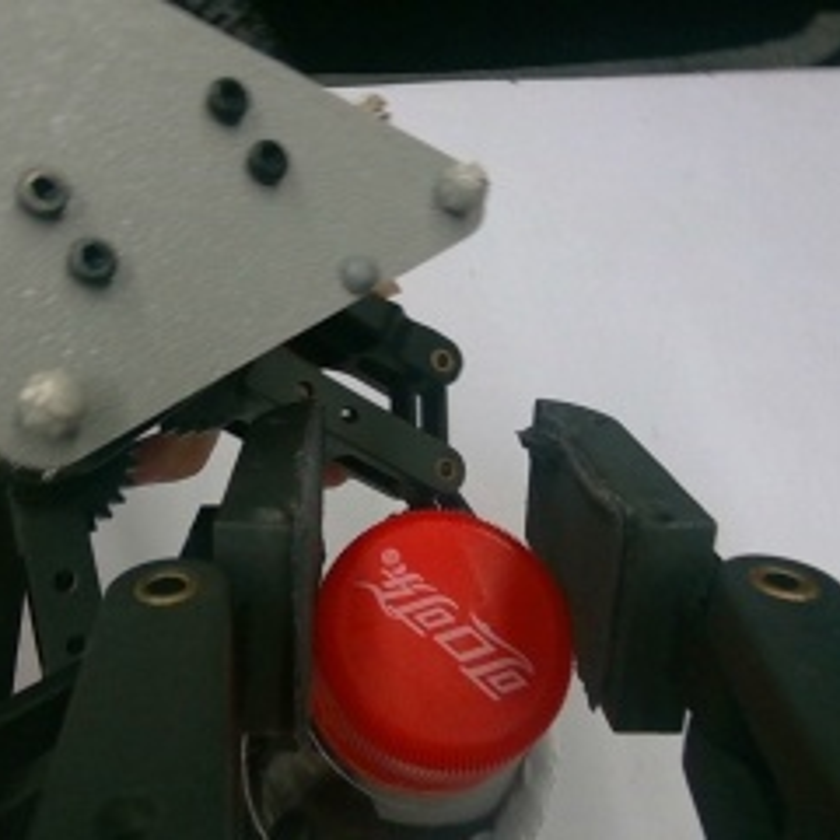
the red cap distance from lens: 8.2 centimetres.
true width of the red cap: 3.0 centimetres.
